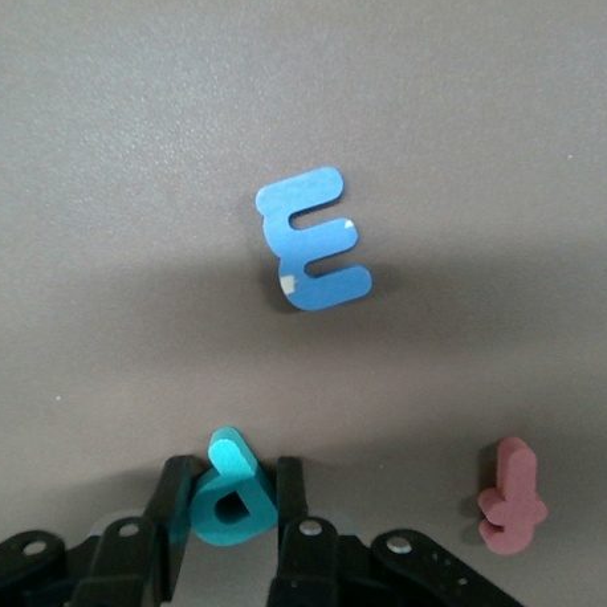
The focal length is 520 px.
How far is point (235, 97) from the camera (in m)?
0.141
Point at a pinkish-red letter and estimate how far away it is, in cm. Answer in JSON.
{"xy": [512, 500], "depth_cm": 15.0}
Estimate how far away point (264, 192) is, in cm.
13.8
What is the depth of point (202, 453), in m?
0.157
